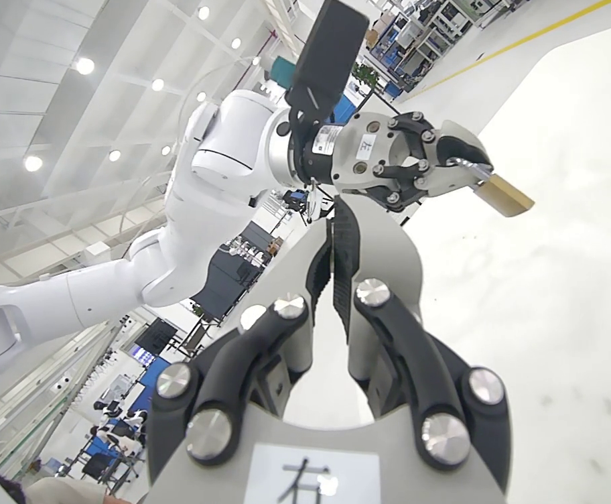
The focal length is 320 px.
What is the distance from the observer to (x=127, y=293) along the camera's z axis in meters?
0.46

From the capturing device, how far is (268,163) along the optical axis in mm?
316

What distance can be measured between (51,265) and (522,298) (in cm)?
641.7

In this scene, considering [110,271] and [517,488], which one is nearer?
[517,488]

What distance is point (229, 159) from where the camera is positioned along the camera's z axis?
31.8 cm

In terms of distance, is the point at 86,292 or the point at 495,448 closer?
the point at 495,448

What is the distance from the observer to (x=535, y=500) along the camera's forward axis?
200 millimetres

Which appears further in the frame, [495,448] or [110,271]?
[110,271]

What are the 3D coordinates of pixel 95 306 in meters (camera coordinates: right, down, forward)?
(-0.294, 0.075, 0.452)

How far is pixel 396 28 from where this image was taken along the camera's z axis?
5433 mm

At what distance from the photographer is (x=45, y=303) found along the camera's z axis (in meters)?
0.42

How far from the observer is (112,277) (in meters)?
0.46

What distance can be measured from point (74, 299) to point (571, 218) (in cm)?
59.7

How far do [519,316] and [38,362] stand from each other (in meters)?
6.99

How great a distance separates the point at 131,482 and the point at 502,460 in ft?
20.45

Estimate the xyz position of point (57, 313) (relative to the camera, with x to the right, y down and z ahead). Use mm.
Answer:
(-335, 84, 432)

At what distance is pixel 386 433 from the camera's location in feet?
0.23
